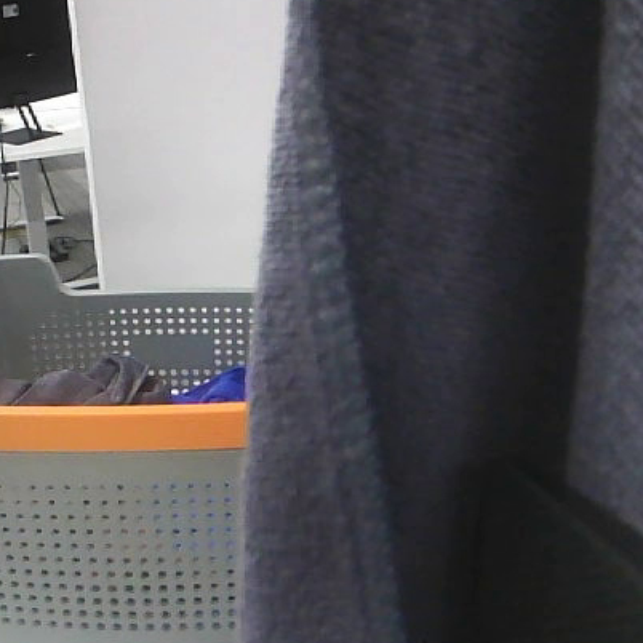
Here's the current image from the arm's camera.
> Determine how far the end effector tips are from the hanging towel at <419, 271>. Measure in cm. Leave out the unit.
5.0
